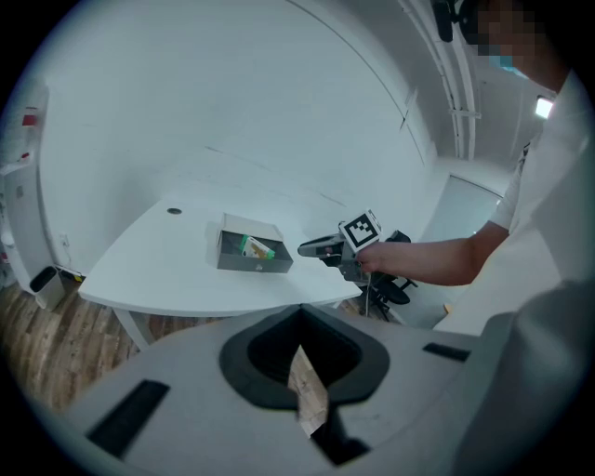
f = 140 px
The point at column 324, row 209 farther than the point at column 308, row 162 by?
[1] 21.8 centimeters
[2] 33.5 centimeters
[1]
Looking at this photo, what's the depth of the point at column 199, row 175?
[1] 56.2 centimeters
[2] 21.2 centimeters
[3] 13.0 centimeters
[4] 34.5 centimeters
[1]
Give the depth of the point at column 403, row 239 relative to the camera.
[1] 91.7 centimeters
[2] 284.6 centimeters
[3] 161.6 centimeters
[4] 501.4 centimeters
[3]
